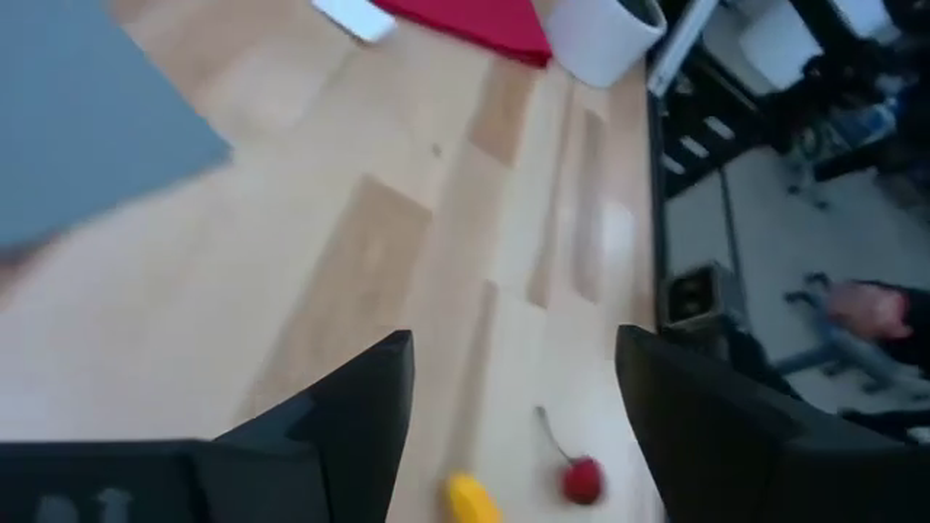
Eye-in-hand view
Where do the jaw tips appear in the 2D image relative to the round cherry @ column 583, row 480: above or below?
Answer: Above
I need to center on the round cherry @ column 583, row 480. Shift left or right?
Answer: Right
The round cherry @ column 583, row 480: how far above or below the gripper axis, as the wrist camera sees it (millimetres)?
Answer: Down: 127 millimetres
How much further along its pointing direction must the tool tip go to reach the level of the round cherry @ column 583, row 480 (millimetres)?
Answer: 89 millimetres
